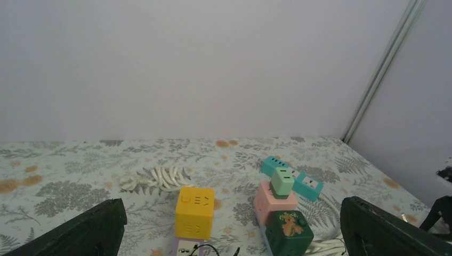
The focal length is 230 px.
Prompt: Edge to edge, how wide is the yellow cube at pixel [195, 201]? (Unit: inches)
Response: 2.3in

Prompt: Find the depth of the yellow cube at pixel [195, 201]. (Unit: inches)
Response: 14.8in

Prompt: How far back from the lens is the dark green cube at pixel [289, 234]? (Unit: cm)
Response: 36.1cm

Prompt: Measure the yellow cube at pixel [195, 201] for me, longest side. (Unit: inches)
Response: 3.2in

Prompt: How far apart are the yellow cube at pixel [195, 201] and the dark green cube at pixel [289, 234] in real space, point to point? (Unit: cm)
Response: 15.8cm

